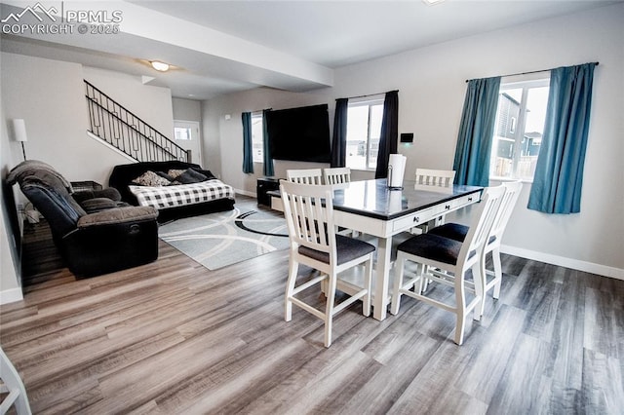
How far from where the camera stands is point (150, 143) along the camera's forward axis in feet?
22.0

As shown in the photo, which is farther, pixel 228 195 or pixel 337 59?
pixel 228 195

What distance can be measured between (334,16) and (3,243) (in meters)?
3.61

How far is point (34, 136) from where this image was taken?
473 cm

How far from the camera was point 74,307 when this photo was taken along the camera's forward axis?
2.20m

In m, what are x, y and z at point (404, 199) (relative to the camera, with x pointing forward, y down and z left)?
(2.21, -0.07, -0.73)

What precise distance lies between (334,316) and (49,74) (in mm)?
6152

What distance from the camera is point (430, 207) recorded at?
211 cm

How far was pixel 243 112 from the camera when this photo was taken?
7.03 meters

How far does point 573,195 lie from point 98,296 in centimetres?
474

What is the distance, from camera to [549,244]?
3.24 m

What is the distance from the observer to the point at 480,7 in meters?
2.80

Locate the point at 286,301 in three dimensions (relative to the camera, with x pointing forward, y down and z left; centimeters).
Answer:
(205, 69, 19)

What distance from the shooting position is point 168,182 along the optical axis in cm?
543

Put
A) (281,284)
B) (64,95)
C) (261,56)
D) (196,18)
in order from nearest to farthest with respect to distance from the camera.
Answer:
(281,284) < (196,18) < (261,56) < (64,95)

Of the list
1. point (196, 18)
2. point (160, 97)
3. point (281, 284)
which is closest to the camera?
point (281, 284)

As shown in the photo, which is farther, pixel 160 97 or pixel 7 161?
pixel 160 97

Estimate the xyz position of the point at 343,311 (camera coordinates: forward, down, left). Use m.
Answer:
(2.22, 0.83, -0.25)

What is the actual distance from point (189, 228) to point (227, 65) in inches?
96.2

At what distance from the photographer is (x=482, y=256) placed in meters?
2.02

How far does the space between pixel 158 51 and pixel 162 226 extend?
250 centimetres

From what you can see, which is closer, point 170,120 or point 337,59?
point 337,59

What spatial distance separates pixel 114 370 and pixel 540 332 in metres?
2.79
